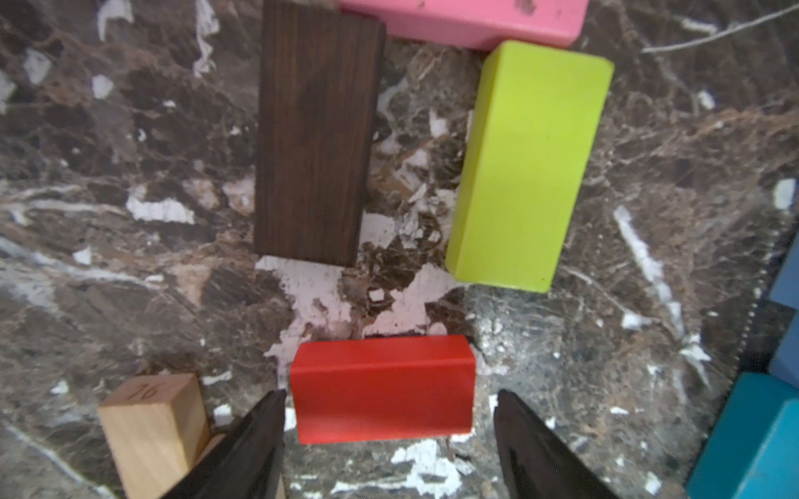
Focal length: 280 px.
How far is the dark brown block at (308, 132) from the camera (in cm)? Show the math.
True size ≈ 2.9 cm
Endpoints: (259, 126), (371, 140)
Size in the image = √((371 - 259)² + (140 - 126)²) = 113 px
Distance = focal length × true size / size in the image = 280 × 2.9 / 113 = 7.2 cm
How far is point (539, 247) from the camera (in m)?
0.082
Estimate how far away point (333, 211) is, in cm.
7.7
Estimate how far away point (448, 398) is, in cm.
9.3
